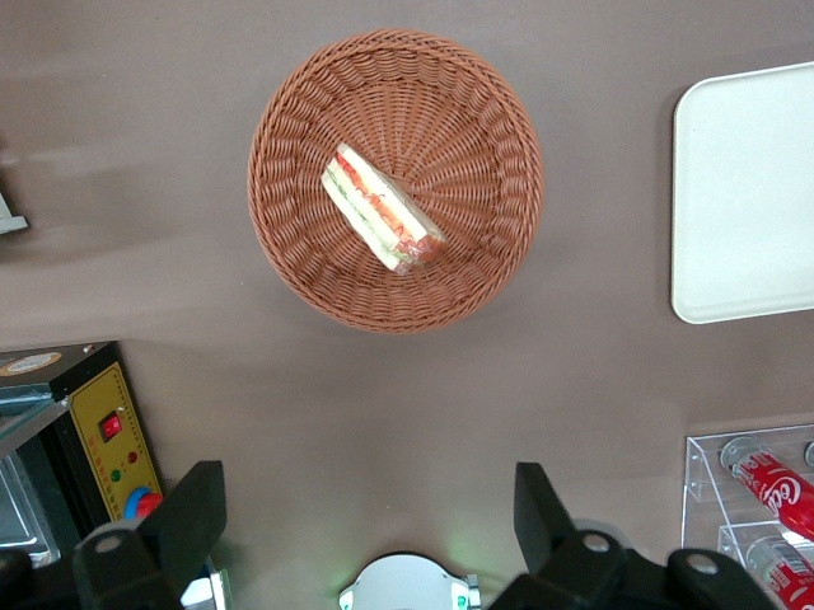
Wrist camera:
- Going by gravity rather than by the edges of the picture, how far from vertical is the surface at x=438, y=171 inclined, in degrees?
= 86
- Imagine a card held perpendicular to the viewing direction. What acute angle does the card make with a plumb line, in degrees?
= 72
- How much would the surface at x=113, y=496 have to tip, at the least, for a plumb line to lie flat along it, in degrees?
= 0
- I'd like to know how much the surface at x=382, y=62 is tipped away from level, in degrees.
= 63
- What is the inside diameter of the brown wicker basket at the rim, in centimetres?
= 27
